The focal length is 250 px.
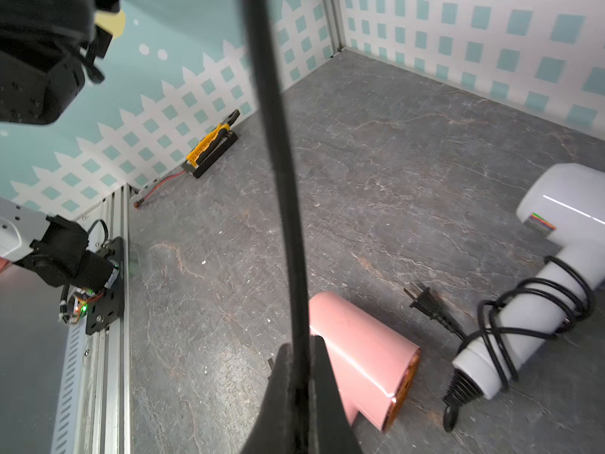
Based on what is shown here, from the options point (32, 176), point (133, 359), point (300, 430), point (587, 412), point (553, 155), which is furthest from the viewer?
point (32, 176)

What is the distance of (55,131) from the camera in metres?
0.564

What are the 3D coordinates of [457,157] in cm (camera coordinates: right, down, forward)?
(23.5, -9.8, 38.9)

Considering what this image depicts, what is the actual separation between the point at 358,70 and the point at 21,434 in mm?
890

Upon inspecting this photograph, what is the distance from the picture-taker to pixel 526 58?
0.387 metres

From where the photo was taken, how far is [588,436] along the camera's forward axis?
0.213m

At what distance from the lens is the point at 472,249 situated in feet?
1.032

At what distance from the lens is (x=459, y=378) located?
0.229 meters

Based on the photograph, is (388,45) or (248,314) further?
(388,45)

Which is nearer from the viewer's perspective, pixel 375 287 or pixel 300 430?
pixel 300 430

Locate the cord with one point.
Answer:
(285, 196)

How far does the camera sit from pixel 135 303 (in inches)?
17.81

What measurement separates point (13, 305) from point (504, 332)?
91.0 centimetres

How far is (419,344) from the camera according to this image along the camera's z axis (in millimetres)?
283

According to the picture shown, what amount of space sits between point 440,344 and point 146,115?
0.755 meters

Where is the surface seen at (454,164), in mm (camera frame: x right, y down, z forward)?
(229, -89, 385)

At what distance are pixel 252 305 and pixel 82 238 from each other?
0.331 m

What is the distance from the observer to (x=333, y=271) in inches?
14.15
